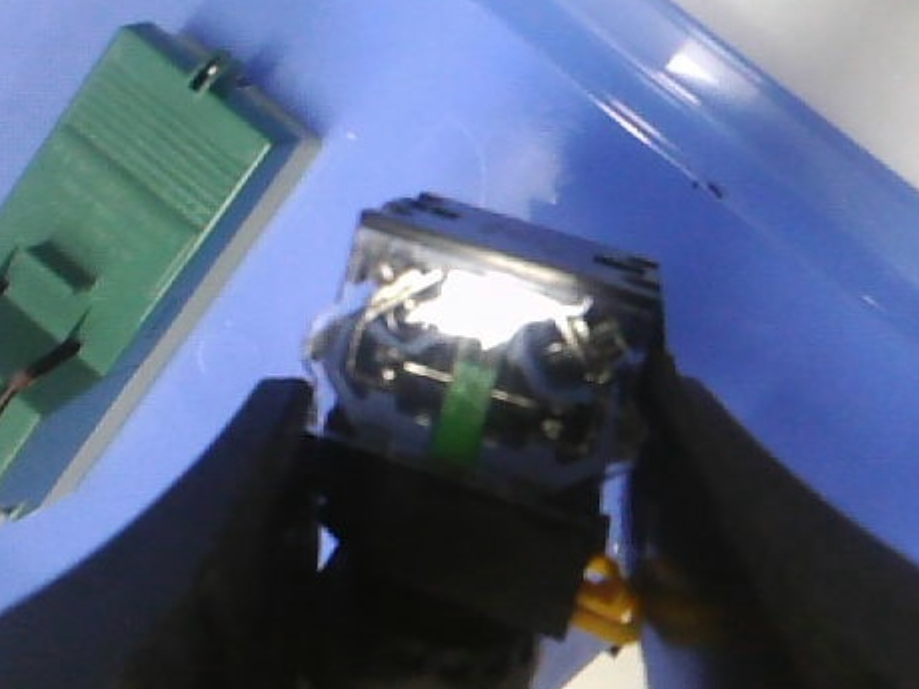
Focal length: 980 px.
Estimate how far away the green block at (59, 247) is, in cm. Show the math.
Physical size ≈ 4.2 cm
Edges: (3, 205), (152, 315)
Apparent size = √((152 - 3)² + (315 - 205)²) = 185 px
Distance from the camera = focal length × physical size / apparent size = 980 × 4.2 / 185 = 22.2 cm
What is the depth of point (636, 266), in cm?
12.1
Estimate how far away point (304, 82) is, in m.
0.237
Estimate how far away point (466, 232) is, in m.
0.116
